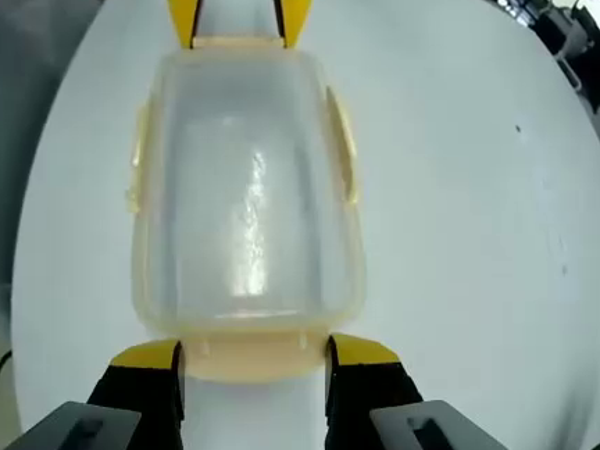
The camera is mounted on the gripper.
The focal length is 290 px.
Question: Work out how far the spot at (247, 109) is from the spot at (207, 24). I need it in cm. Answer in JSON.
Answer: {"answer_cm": 15.6}

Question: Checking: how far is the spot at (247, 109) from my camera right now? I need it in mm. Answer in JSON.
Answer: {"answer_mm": 222}

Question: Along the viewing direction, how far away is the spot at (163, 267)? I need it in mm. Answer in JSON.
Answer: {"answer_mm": 172}

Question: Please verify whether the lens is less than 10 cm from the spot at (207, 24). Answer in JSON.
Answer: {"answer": false}

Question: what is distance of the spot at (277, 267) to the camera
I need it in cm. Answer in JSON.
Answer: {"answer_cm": 18.4}

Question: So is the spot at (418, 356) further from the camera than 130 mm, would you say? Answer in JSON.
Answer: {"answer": true}

